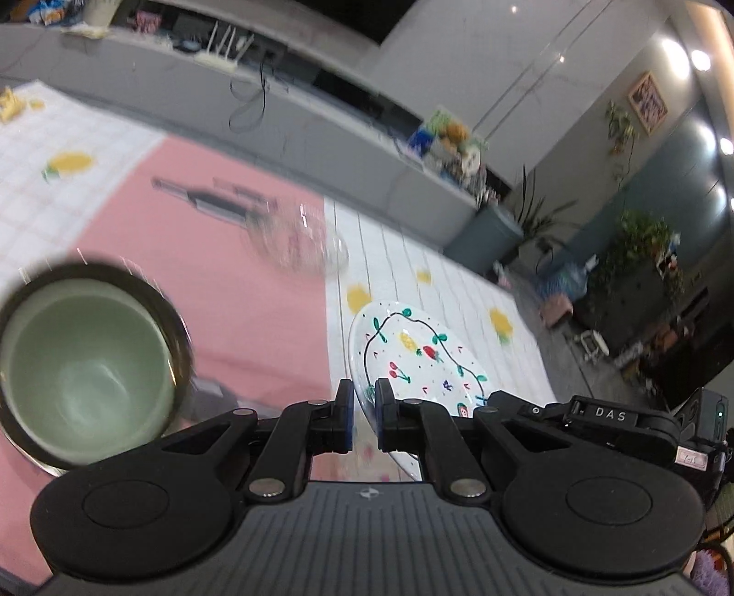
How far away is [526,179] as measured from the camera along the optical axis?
1811mm

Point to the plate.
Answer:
[413, 353]

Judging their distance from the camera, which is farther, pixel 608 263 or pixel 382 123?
pixel 608 263

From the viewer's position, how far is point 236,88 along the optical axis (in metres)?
1.091

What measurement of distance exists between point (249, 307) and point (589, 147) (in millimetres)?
2267

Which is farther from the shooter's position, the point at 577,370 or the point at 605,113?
the point at 577,370

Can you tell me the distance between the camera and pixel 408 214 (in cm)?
166.8

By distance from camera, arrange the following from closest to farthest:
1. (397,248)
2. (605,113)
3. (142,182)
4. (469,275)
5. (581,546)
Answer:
1. (581,546)
2. (142,182)
3. (397,248)
4. (469,275)
5. (605,113)

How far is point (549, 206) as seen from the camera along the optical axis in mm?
1987

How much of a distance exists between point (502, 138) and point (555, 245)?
3.452 feet

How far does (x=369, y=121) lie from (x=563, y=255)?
1778mm

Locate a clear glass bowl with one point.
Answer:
[302,247]

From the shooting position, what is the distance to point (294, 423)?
8.9cm

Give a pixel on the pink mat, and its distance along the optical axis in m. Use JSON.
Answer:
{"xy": [239, 293], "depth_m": 0.322}

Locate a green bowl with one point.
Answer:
(82, 366)

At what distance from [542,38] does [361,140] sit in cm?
116.3

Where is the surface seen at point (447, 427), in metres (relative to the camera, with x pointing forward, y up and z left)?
(0.087, -0.032, -0.022)

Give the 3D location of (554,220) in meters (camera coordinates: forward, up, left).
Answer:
(1.857, 0.539, -1.156)

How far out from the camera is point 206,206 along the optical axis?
37.0 cm

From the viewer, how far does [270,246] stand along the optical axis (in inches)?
15.49

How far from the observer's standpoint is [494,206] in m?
1.574
